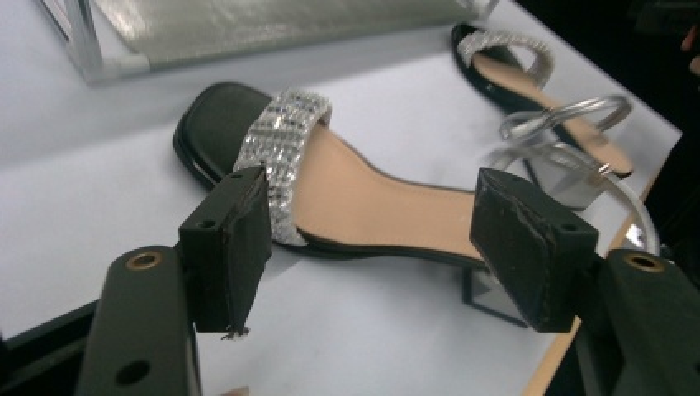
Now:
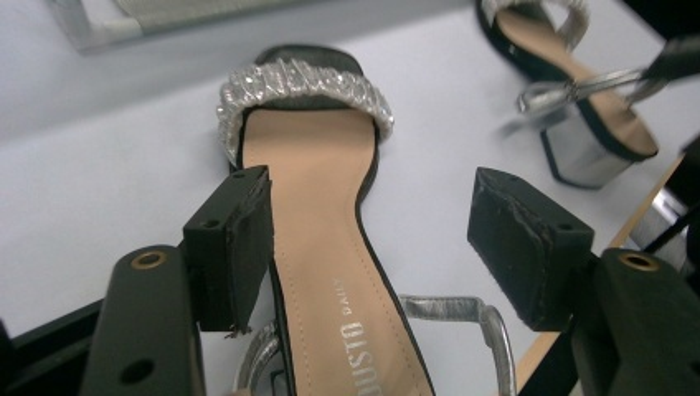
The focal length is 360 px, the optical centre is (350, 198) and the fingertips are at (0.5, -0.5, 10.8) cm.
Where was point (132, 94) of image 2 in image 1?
[139, 122]
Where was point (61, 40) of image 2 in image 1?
[72, 74]
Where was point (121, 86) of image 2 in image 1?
[128, 114]
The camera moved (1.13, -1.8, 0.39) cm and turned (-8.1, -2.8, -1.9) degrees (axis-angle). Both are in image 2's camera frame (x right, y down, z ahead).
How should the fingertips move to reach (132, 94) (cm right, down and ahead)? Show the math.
In image 1: (139, 122)
Lens distortion: small
Without the rotation = (139, 122) rotated by (8.1, 2.8, 1.9) degrees = (157, 63)
Shift in y = 63 - 94 = -31 px
Pixels from centre = 63 - 198 = -135 px
Depth = (focal length * move down - pixels from centre * move ahead) / shift = (360 * (-1.8) - (-135) * 0.39) / (-31) = (-648 - (-52.65)) / (-31) = -595.35 / (-31) = 19.2 cm
Right of the camera = (x - centre x) * depth / focal length = (132 - 350) * 19.2 / 360 = -11.6 cm
Down from the camera = (y - centre y) * depth / focal length = (94 - 198) * 19.2 / 360 = -5.5 cm
From the fingertips = (right, down, depth) - fingertips = (-11.6, -5.5, 19.2) - (0.5, -0.5, 10.8) = (-12.1, -5.0, 8.4) cm
Between the fingers? no
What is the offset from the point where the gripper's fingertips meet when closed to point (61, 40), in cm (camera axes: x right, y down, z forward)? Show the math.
In image 1: (72, 74)
Lens distortion: small
Without the rotation = (72, 74) rotated by (8.1, 2.8, 1.9) degrees = (88, 10)
Shift in y = 10 - 40 = -30 px
Pixels from centre = 10 - 198 = -188 px
Depth = (focal length * move down - pixels from centre * move ahead) / shift = (360 * (-1.8) - (-188) * 0.39) / (-30) = (-648 - (-73.32)) / (-30) = -574.68 / (-30) = 19.2 cm
Right of the camera ~ -15.6 cm
Down from the camera ~ -8.5 cm
From the fingertips = (right, down, depth) - fingertips = (-15.6, -8.5, 19.2) - (0.5, -0.5, 10.8) = (-16.1, -8.0, 8.4) cm
Between the fingers? no
